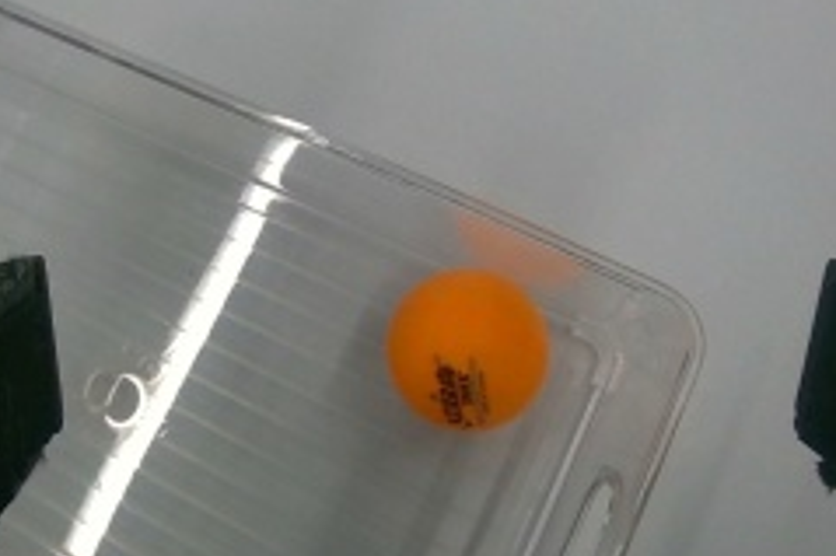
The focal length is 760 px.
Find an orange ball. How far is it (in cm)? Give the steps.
Location: (466, 347)
Edges: (466, 267), (466, 428)
Size in pixels = 428 − 267 = 161 px
Physical size ≈ 3.8 cm
Distance = focal length × physical size ÷ size in pixels = 760 × 3.8 ÷ 161 = 17.9 cm
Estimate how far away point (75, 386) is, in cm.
23.6
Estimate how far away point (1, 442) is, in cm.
7.5
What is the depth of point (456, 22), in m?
0.241
